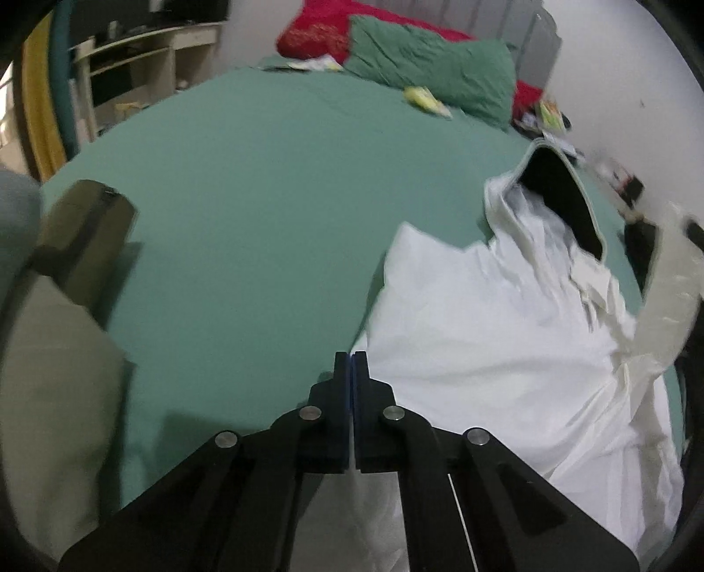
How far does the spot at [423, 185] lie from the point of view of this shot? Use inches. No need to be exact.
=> 11 in.
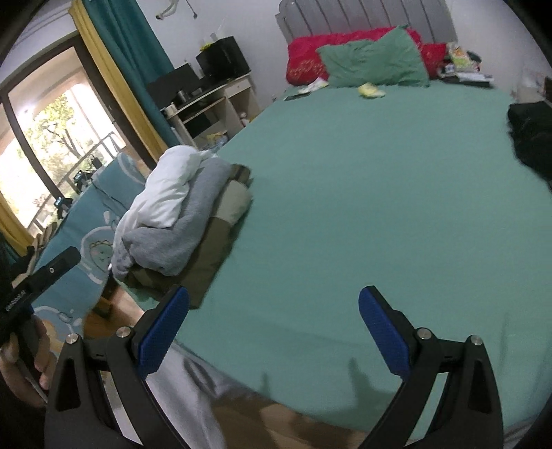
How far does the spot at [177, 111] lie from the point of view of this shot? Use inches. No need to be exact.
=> 52 in.
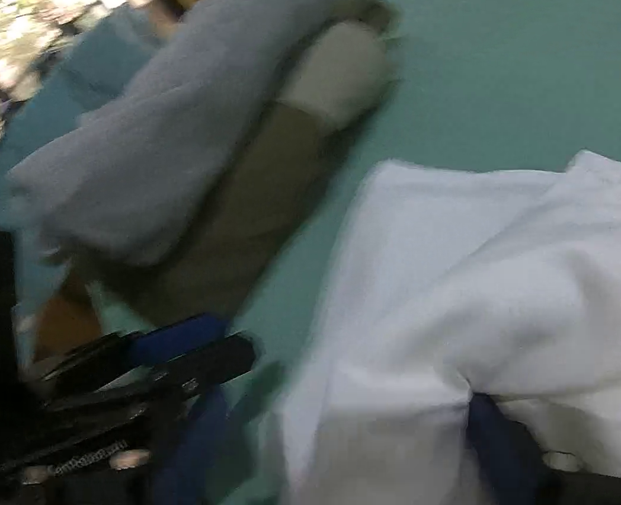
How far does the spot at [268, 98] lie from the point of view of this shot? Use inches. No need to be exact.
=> 9 in.
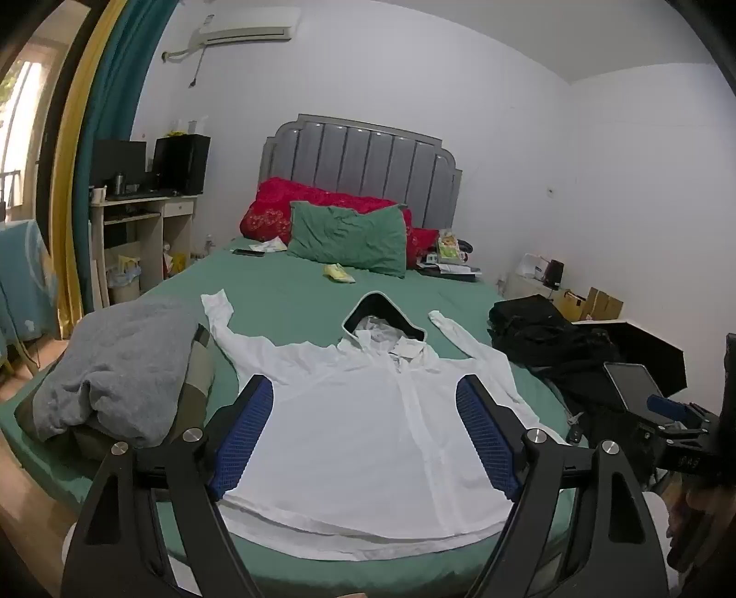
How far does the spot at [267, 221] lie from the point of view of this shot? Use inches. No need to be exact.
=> 59 in.
